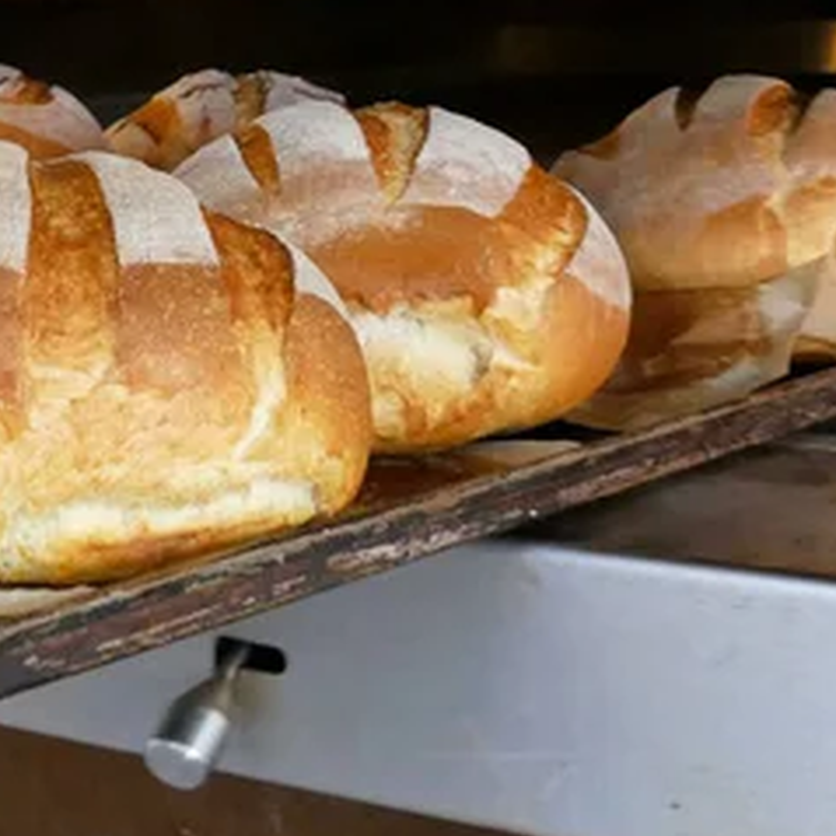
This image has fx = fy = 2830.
In reality, the metal knob at (197, 729) is 1.0 inches wide.
